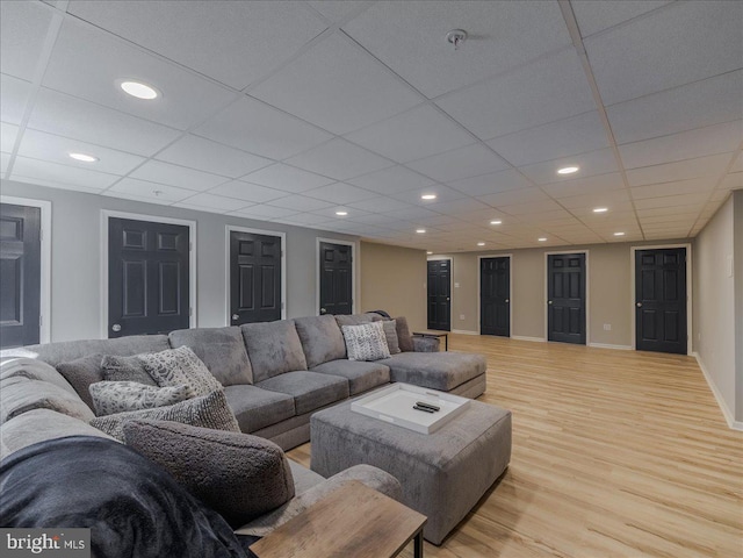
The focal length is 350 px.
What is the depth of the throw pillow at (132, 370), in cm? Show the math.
Opposite edges: (102, 377), (156, 383)
Actual size ≈ 32.7 cm
Size in pixels = sqrt((156 - 102)^2 + (383 - 377)^2) = 54 px
Distance = focal length * actual size / size in pixels = 350 * 32.7 / 54 = 211.9 cm
